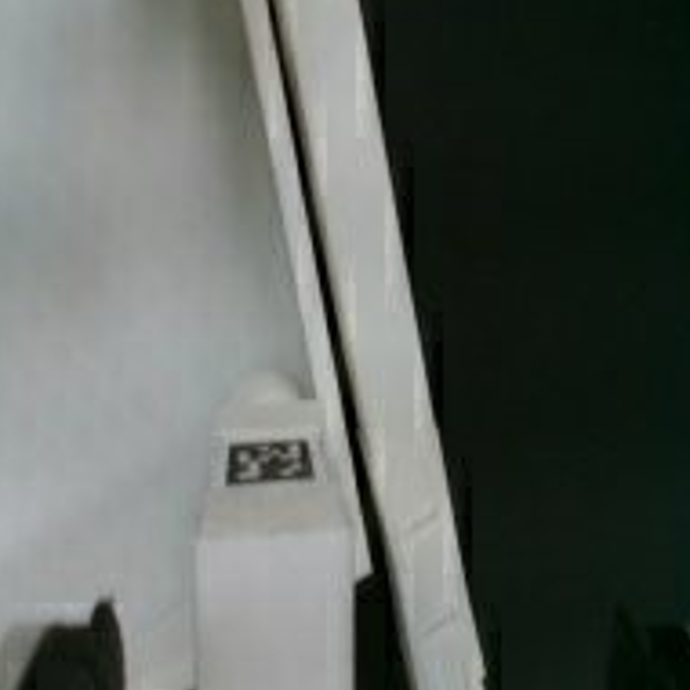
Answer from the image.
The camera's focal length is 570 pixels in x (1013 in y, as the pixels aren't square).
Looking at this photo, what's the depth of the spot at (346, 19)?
162 millimeters.
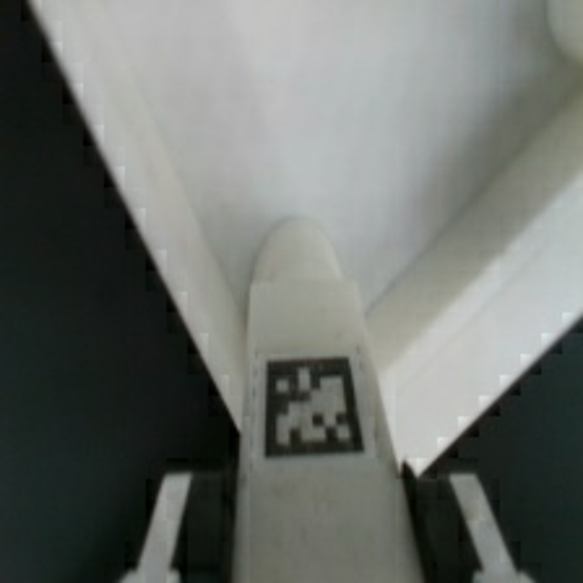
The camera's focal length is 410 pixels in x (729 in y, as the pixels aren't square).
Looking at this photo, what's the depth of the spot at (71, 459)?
162 millimeters.
